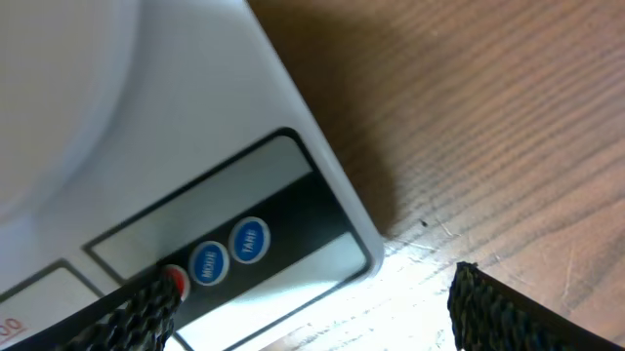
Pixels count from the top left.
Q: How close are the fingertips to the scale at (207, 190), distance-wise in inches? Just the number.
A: 1.7
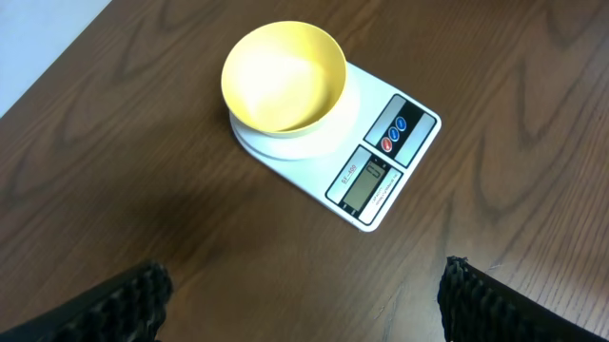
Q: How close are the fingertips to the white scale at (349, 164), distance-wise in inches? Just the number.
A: 9.2
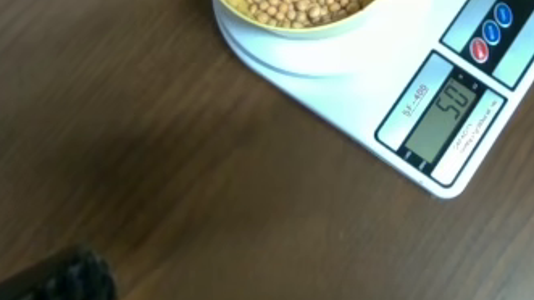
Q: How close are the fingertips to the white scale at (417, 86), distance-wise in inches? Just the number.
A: 9.1
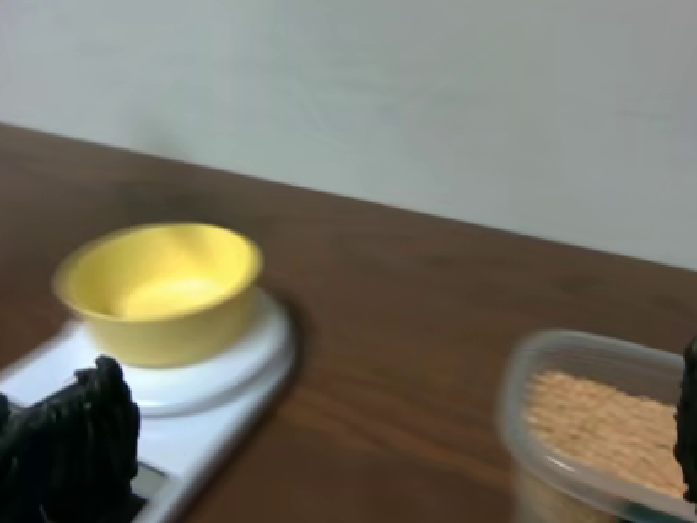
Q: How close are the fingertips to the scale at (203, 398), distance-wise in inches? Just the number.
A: 10.4
